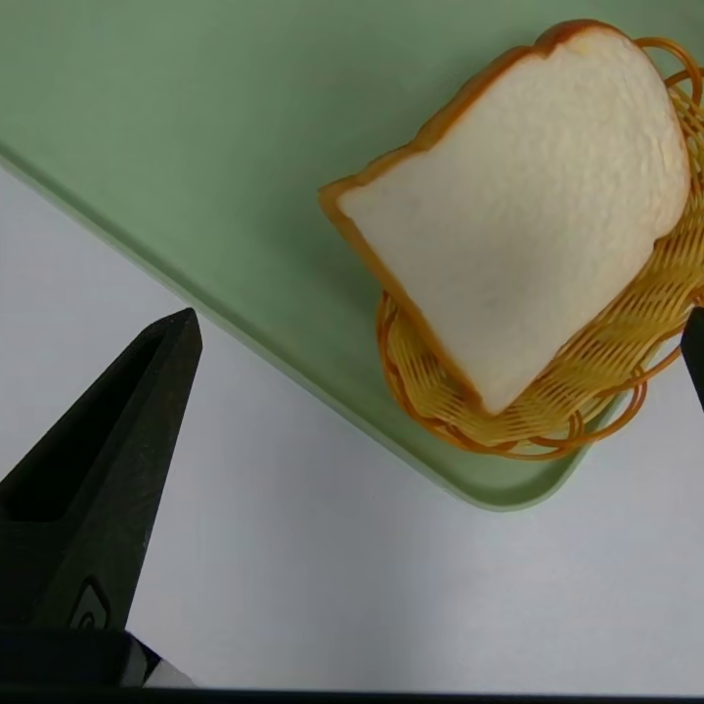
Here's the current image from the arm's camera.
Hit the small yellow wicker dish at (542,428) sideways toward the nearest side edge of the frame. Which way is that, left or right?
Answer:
Right.
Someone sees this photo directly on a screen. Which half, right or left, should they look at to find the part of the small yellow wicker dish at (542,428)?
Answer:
Right.
